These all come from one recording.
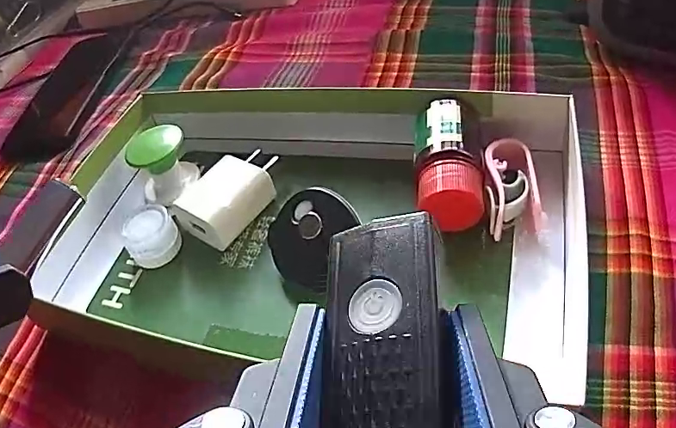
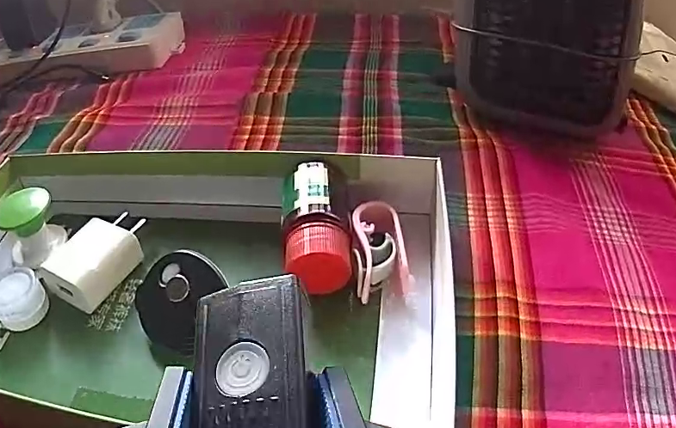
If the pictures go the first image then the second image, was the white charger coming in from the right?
Yes

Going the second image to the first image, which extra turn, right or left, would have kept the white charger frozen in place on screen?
Right

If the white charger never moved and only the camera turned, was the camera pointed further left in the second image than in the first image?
No

